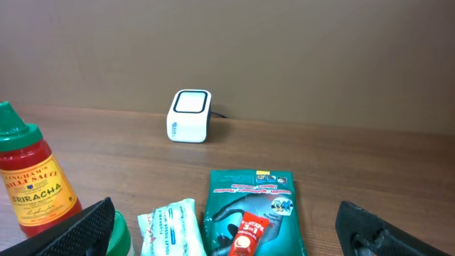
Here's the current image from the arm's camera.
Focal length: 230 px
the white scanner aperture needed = 9 cm
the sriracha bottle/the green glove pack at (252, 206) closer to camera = The sriracha bottle
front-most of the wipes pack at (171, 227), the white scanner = The wipes pack
